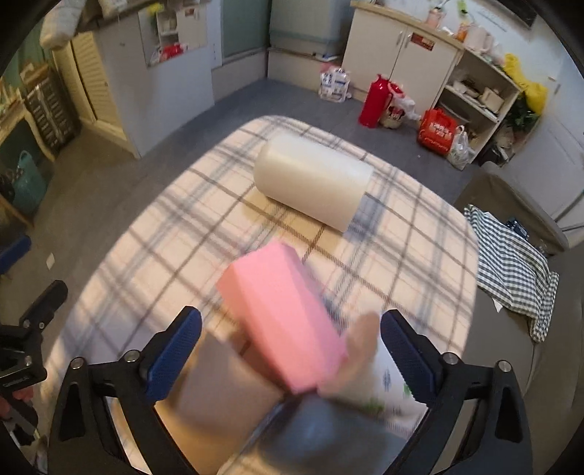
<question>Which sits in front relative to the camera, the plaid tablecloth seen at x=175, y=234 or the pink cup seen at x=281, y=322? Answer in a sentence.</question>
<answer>Comparing the plaid tablecloth seen at x=175, y=234 with the pink cup seen at x=281, y=322, the nearer to the camera is the pink cup.</answer>
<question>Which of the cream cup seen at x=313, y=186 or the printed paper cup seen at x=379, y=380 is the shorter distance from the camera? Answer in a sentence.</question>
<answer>Between the printed paper cup seen at x=379, y=380 and the cream cup seen at x=313, y=186, the nearer to the camera turns out to be the printed paper cup.</answer>
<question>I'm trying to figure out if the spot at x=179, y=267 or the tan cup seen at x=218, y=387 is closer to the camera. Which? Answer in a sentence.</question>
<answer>Between the spot at x=179, y=267 and the tan cup seen at x=218, y=387, the one closer to the camera is the tan cup seen at x=218, y=387.</answer>
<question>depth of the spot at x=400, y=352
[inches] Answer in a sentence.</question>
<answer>The depth of the spot at x=400, y=352 is 3.3 inches.</answer>
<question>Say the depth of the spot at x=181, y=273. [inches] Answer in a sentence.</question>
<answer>In camera coordinates, the spot at x=181, y=273 has a depth of 7.7 inches.</answer>
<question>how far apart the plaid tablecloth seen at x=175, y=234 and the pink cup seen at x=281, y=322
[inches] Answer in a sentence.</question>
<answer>Measured point to point, the plaid tablecloth seen at x=175, y=234 and the pink cup seen at x=281, y=322 are 6.0 inches apart.</answer>
